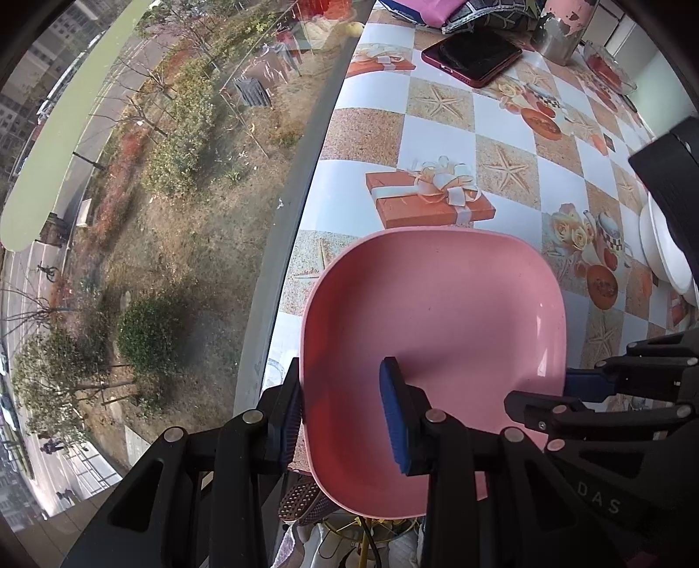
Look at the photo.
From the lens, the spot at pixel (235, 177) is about 1.026 m away.
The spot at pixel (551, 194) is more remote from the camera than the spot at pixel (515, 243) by 0.062 m.
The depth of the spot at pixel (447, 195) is 0.185 m.
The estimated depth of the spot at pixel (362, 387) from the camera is 0.123 m.
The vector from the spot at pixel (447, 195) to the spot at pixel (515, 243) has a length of 0.088 m.
